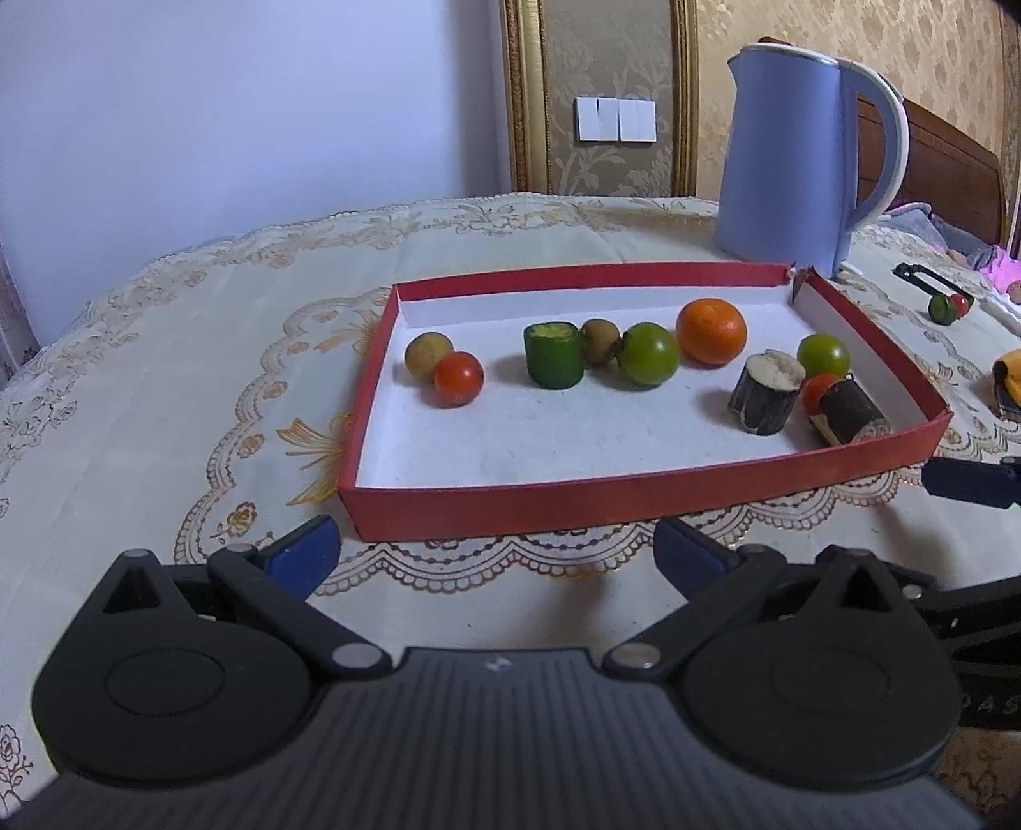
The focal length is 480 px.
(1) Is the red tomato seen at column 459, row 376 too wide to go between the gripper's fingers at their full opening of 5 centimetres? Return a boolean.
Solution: false
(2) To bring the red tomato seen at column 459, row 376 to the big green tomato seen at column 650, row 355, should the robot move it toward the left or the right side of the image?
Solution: right
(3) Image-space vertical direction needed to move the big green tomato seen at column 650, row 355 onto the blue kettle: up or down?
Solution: up
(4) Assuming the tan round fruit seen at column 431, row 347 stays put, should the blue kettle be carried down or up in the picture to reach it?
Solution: down
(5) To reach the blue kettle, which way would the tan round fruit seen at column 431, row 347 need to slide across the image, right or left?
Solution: right
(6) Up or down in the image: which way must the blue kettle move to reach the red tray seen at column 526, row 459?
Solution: down
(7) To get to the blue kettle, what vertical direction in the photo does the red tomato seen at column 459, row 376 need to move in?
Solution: up
